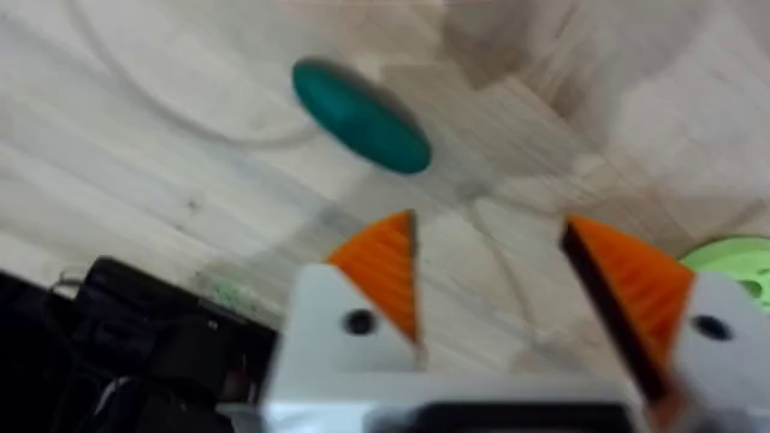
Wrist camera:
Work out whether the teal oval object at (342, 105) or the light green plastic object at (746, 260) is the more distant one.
light green plastic object
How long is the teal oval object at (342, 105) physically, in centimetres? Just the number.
8.9
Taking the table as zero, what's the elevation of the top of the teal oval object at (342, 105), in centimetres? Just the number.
3.2
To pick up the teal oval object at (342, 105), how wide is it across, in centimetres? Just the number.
3.0
